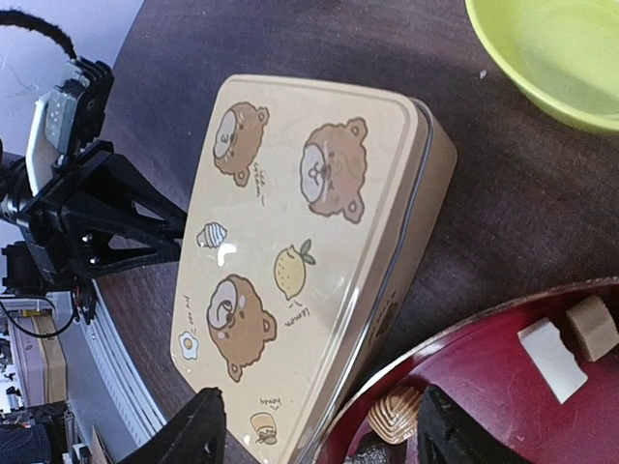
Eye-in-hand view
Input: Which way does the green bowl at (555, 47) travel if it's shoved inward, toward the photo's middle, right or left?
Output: Left.
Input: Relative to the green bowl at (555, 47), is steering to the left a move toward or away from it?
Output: Away from.
